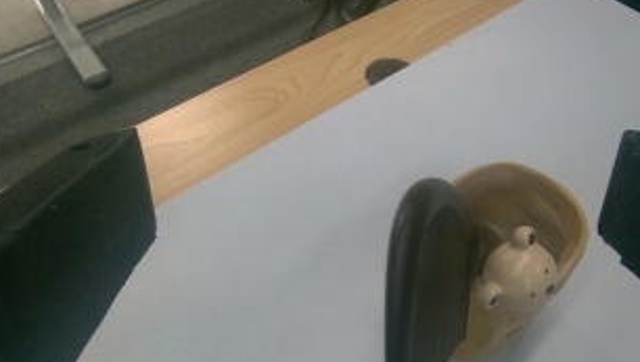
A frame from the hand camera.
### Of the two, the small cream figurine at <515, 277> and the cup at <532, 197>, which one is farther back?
The cup is deeper.

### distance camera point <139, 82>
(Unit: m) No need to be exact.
It's 1.35 m away.

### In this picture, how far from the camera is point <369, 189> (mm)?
That's 313 mm.

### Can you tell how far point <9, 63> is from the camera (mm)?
The camera is 1391 mm from point <9, 63>.

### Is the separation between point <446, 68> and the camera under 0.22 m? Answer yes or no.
no

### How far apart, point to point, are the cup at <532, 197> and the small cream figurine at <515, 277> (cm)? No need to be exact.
That's roughly 8 cm.

